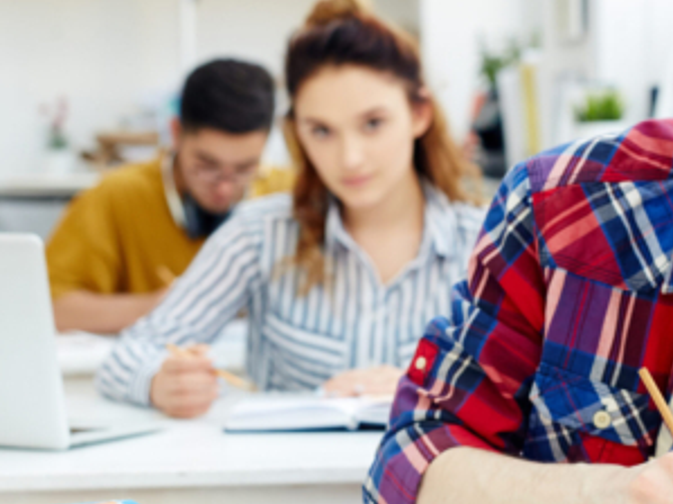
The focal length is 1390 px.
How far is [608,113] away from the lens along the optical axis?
3174 millimetres

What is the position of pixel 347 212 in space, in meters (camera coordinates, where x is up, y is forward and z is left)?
(0.06, 2.27, -0.02)

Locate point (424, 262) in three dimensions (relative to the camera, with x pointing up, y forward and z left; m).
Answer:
(-0.02, 2.24, -0.14)

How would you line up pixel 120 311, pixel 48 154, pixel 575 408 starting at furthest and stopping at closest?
pixel 48 154, pixel 120 311, pixel 575 408

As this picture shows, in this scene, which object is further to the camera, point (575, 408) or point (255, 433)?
point (255, 433)

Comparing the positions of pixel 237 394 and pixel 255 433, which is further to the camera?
pixel 237 394

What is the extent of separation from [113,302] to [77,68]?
7.48 feet

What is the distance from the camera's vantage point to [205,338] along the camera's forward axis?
2.25m

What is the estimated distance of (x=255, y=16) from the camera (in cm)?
518

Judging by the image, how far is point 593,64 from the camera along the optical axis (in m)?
3.45

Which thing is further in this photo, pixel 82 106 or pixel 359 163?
pixel 82 106

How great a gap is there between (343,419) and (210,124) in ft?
4.24

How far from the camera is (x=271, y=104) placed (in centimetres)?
305

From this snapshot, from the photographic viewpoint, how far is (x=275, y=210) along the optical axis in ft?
7.51

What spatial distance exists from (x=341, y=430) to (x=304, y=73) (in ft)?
2.18

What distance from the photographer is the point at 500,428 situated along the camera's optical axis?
1298mm

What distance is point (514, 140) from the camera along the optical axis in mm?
3966

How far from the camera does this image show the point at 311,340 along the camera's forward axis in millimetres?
2227

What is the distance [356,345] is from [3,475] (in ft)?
2.46

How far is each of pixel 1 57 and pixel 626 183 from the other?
4.16m

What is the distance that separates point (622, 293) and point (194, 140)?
1.86 meters

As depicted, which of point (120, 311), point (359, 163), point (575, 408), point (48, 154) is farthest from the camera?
point (48, 154)

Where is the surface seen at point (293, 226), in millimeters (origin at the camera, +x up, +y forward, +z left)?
(42, 2260, 69)
